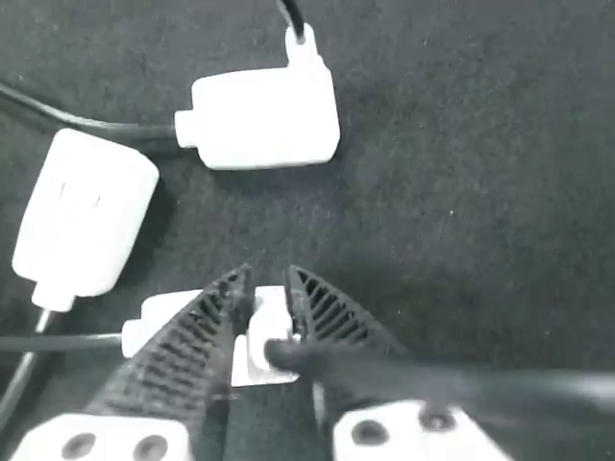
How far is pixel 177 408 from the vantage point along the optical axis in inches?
3.21

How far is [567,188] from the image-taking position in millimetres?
169

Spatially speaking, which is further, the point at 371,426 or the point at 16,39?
the point at 16,39

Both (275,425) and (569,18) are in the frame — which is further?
(569,18)

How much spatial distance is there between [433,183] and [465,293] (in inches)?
1.68

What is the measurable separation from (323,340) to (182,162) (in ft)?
0.31

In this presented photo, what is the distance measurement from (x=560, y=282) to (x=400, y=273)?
0.196ft

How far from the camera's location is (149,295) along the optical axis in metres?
0.15

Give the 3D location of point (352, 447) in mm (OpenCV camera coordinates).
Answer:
(6, 37, 74)

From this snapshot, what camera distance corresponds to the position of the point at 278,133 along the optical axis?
0.15 metres

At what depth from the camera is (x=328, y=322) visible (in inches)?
4.31

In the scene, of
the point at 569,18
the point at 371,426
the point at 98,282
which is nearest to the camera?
the point at 371,426

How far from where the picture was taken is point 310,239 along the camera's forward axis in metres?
0.16

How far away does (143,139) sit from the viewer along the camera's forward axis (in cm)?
16.5

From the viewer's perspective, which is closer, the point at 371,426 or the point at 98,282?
the point at 371,426

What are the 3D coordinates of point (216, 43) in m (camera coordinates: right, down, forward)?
(-0.040, -0.075, 0.175)

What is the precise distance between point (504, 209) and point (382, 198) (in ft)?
0.15

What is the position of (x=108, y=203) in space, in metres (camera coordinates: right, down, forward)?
(-0.068, -0.009, 0.141)

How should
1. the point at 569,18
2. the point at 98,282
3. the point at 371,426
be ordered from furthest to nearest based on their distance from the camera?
the point at 569,18, the point at 98,282, the point at 371,426

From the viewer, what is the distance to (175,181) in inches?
6.38

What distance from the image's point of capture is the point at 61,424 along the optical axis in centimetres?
7.5

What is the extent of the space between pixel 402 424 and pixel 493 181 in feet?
0.39
